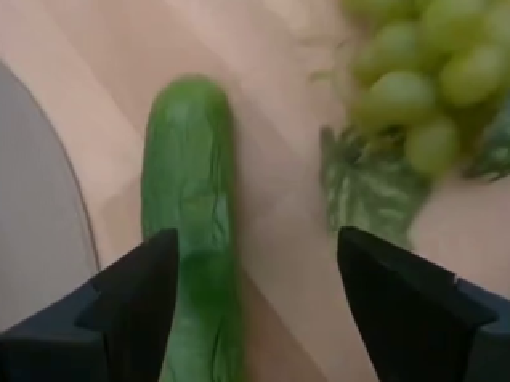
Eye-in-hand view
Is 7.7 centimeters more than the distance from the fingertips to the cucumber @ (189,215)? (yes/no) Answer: yes
